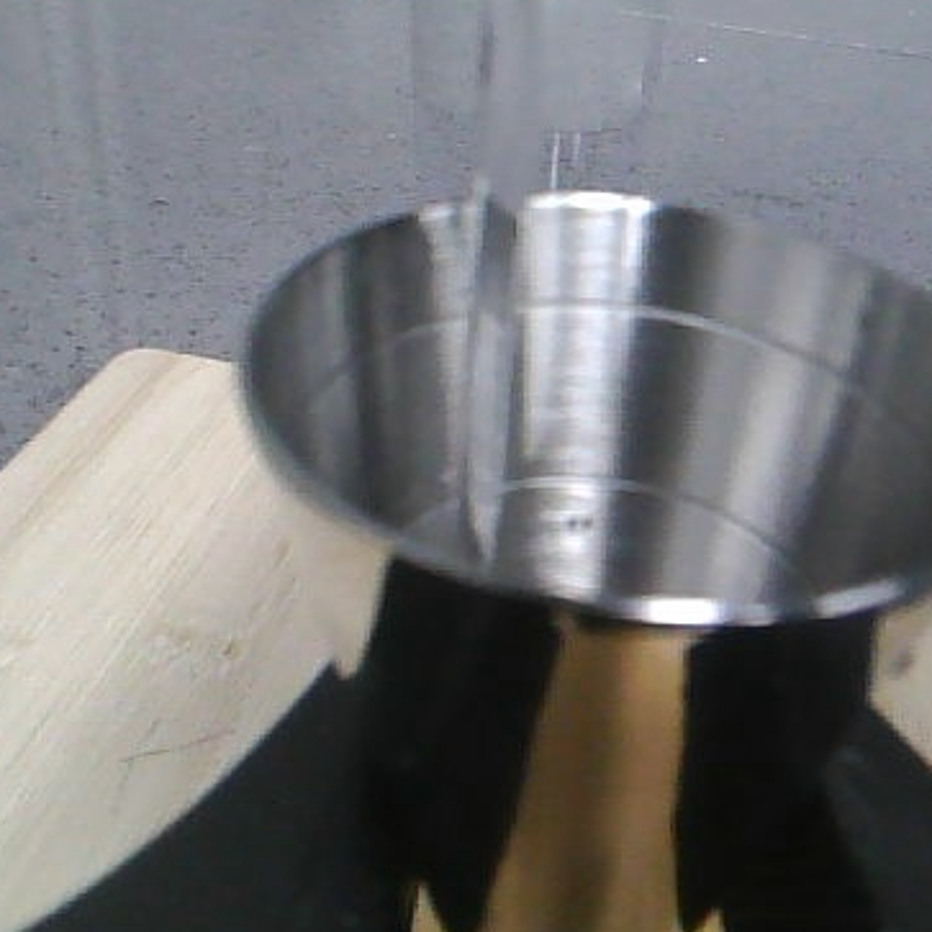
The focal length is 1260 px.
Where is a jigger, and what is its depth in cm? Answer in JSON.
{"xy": [766, 442], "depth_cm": 9.6}
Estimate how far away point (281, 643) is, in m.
0.258
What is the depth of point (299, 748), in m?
0.084
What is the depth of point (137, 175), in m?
0.487
